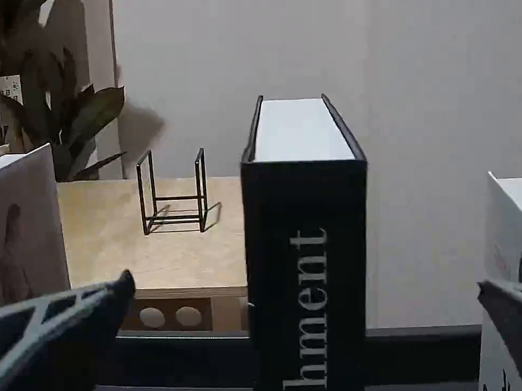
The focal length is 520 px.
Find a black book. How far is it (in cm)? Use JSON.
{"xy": [302, 168], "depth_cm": 16.3}
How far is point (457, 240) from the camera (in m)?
1.57
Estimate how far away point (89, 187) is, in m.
1.30
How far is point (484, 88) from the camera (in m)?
1.48
